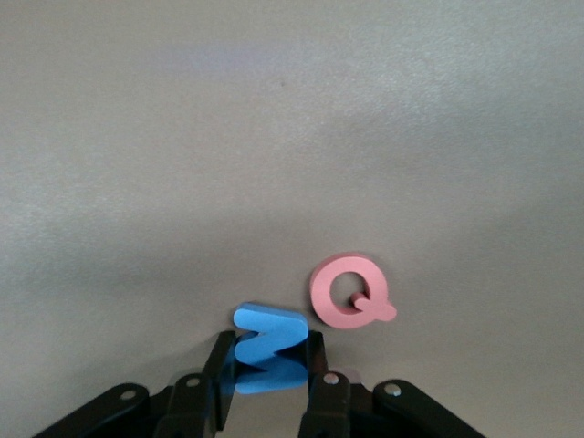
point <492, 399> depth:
0.168 m
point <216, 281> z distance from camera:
0.152 m
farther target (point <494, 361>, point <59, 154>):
point <494, 361>
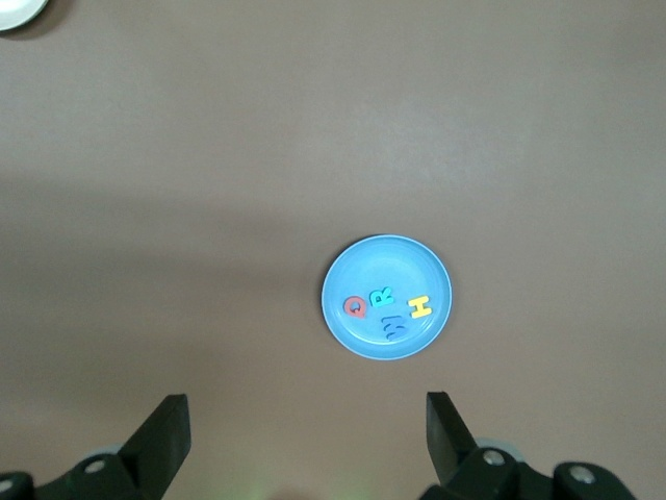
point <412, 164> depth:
0.597 m
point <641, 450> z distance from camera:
0.686 m
